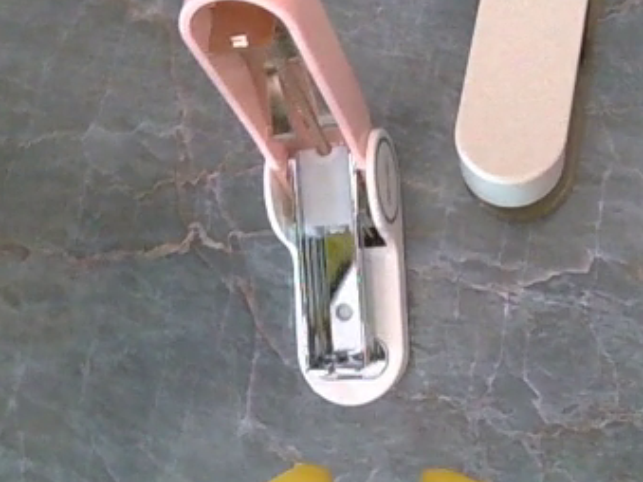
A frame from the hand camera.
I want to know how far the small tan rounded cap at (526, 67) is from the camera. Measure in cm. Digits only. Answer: 14.5
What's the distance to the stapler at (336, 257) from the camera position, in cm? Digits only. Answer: 18.0
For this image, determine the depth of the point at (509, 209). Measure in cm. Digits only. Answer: 17.9
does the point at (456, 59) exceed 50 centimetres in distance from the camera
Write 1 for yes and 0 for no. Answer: 0
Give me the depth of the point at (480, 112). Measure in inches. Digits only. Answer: 5.7
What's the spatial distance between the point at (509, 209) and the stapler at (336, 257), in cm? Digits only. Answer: 4.4
